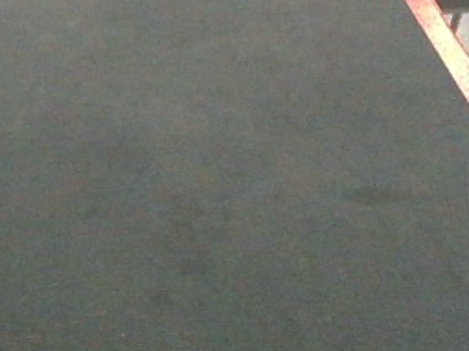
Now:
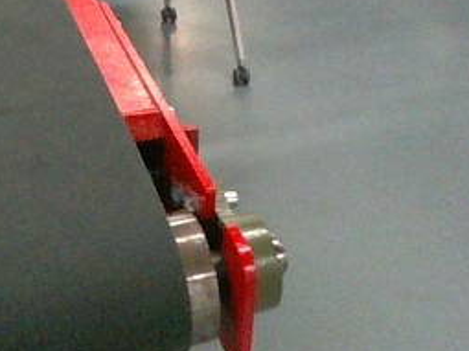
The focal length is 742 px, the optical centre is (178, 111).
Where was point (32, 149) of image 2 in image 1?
[437, 254]
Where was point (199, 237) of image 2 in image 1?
out of view
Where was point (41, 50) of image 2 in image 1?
[422, 119]
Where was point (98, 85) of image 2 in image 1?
out of view
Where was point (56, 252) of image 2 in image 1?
out of view
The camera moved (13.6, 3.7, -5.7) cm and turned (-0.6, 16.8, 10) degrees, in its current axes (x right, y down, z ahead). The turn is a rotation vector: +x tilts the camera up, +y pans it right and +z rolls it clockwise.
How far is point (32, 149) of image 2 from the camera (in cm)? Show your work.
Match in image 1: (437, 254)
Lens distortion: small
Corrected for the turn = (437, 254) rotated by (0.6, -16.8, -10) degrees = (229, 212)
Parallax in x = 229 - 32 = 197 px
Pixels from centre = 229 - 178 = 51 px
Depth = (focal length * move right - pixels from centre * move ahead) / parallax = (742 * 13.6 - 51 * (-5.7)) / 197 = (10091.2 - (-290.7)) / 197 = 10381.9 / 197 = 52.7 cm
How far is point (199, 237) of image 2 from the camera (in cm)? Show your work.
Match in image 1: out of view, so can't triangulate
Estimated depth ≈ 46.8 cm
